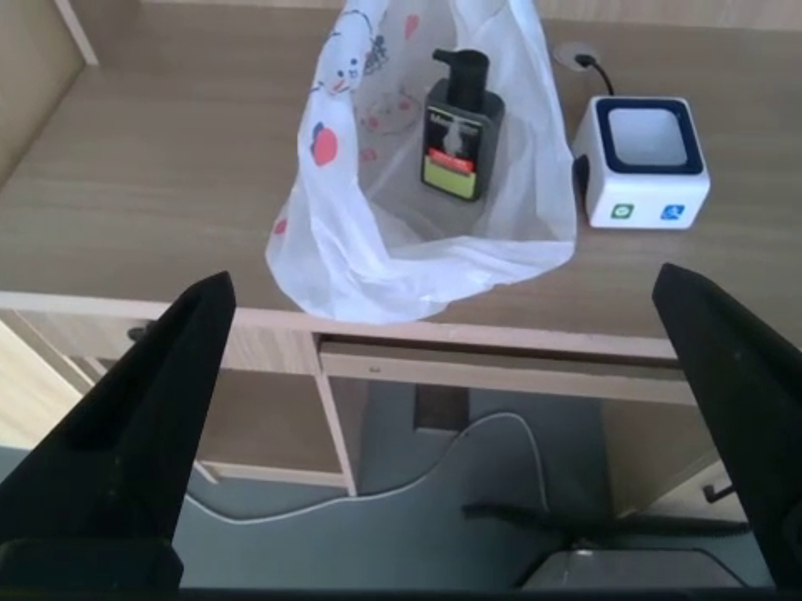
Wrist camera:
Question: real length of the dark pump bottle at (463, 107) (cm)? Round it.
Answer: About 13 centimeters

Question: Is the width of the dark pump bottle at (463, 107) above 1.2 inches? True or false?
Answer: True

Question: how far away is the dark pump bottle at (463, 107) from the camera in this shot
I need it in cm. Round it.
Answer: About 46 centimeters

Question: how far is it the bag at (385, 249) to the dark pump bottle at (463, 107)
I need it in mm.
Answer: About 175 millimeters

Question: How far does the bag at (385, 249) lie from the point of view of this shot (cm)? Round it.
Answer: About 36 centimeters

